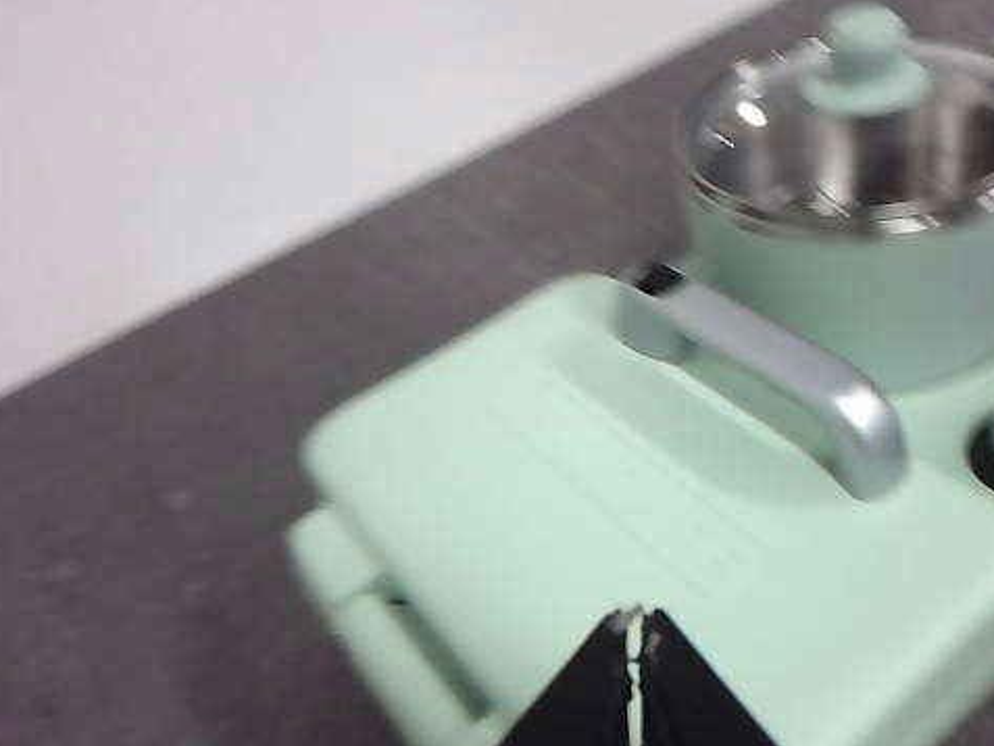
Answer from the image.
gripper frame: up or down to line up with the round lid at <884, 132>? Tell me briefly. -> Shift up.
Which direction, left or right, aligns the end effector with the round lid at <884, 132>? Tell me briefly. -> Right, that's it.
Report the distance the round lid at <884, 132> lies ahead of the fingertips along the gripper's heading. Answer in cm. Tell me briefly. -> Close to 30.5 centimetres.
